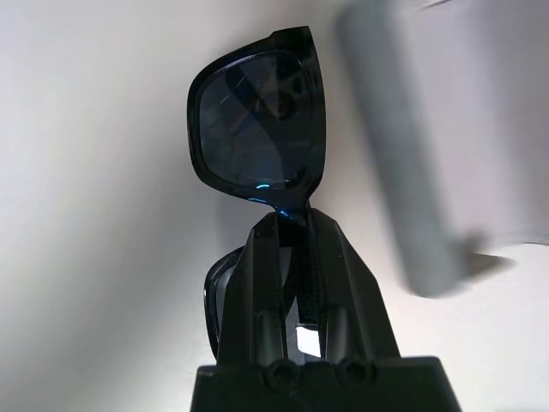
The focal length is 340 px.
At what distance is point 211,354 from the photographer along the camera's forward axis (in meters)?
0.175

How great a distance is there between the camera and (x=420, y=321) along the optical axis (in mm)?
195

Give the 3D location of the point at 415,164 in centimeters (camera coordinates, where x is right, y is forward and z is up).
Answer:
(8.1, 18.8, 2.3)

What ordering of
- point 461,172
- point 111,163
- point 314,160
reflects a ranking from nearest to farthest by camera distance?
point 314,160
point 111,163
point 461,172

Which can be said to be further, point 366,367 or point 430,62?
point 430,62

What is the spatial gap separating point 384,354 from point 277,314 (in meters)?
0.026

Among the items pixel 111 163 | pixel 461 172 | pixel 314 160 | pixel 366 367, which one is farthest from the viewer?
pixel 461 172

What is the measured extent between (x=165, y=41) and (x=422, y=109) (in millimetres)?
140

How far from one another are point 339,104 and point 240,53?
7.1cm

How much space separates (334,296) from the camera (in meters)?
0.086

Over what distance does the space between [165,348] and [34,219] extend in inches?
3.46

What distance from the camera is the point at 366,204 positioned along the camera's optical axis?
0.185 metres

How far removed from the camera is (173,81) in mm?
163

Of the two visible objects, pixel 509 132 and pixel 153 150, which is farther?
pixel 509 132

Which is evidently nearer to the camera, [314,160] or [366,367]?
[366,367]

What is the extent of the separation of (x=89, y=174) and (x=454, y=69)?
0.659 ft

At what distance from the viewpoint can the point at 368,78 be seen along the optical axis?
180 mm

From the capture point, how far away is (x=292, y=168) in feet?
0.413

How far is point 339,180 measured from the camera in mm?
181

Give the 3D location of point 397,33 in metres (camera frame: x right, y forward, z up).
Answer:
(0.069, 0.180, 0.093)

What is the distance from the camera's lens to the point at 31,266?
15.7 cm

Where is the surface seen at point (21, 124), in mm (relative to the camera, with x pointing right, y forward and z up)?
(-114, 152, 37)

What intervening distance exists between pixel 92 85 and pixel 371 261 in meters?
0.167
